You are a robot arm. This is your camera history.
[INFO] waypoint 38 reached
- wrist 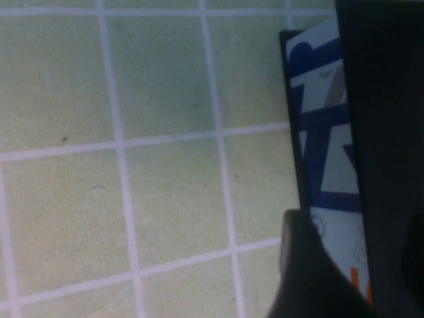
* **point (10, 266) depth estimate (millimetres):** 135
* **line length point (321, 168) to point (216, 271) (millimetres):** 60
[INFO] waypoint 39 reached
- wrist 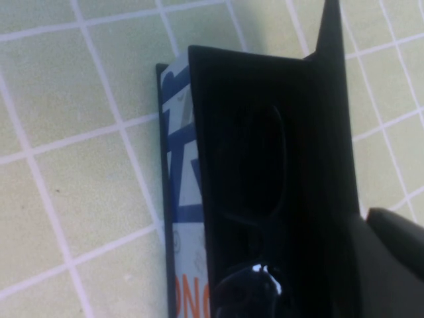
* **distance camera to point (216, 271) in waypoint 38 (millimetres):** 160
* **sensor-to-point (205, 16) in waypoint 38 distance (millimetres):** 163
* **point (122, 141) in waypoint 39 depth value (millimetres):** 182
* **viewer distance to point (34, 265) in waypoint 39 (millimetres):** 160
